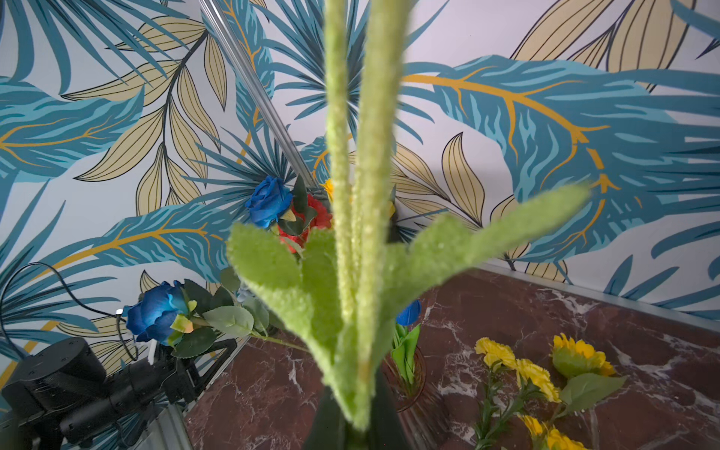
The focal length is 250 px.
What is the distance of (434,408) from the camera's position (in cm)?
42.4

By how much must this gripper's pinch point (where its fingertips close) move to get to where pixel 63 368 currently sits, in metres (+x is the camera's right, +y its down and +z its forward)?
(-0.342, 0.111, 0.201)

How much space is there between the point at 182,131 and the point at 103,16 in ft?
0.779

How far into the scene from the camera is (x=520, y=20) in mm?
360

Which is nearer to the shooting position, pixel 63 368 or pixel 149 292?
pixel 149 292

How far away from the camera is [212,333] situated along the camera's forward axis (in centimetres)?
29.4

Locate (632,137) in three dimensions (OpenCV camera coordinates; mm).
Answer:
(404, -114, 365)

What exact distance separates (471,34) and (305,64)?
0.397 m

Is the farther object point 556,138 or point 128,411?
point 556,138

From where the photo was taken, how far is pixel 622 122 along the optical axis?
0.362 metres

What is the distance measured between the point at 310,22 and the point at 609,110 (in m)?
0.561

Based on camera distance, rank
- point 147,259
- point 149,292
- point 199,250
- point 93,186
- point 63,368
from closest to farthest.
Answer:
point 149,292 < point 63,368 < point 93,186 < point 147,259 < point 199,250

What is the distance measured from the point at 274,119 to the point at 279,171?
16.2 centimetres

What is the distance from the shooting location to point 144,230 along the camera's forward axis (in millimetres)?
636

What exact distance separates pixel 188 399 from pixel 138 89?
63.0cm

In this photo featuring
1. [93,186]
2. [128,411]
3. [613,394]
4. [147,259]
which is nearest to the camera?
[128,411]

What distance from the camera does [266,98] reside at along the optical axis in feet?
2.598

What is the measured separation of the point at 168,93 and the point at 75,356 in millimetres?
570

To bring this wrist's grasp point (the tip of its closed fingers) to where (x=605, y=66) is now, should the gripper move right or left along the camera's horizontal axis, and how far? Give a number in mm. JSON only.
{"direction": "right", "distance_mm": 338}

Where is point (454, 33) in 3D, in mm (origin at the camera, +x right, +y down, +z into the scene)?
(166, -289, 417)

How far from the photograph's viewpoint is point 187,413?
0.698 m

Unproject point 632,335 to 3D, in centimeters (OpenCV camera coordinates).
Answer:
(50.6, 19.3, 45.9)

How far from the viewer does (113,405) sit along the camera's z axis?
1.107ft

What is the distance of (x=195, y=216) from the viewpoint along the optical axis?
71.7cm

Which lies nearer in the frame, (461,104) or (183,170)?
(461,104)

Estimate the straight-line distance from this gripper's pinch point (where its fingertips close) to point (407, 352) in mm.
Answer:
300

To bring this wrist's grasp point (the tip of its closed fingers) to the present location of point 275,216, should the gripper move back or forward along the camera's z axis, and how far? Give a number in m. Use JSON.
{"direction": "forward", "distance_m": 0.237}
